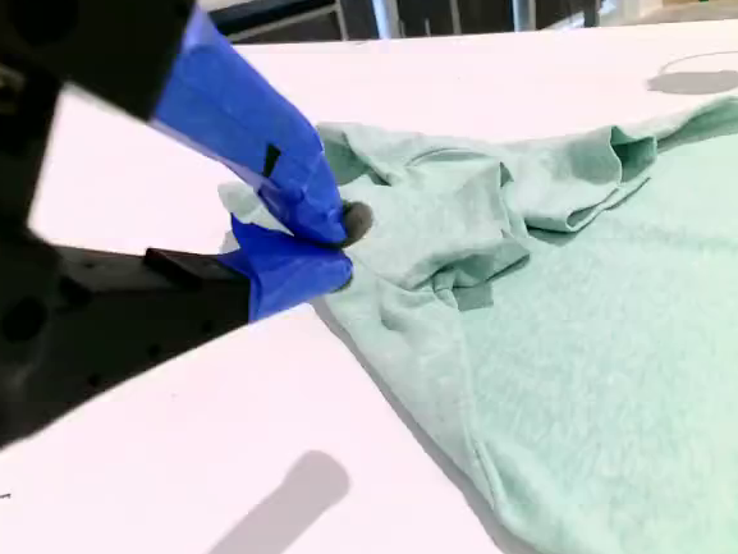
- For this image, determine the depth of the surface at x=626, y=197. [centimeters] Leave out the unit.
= 20.0
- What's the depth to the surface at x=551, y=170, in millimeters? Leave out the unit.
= 212
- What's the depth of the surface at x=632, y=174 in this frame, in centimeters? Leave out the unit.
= 20.7
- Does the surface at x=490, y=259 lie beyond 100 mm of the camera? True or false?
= True
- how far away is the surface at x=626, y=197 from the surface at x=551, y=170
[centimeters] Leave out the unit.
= 3.1
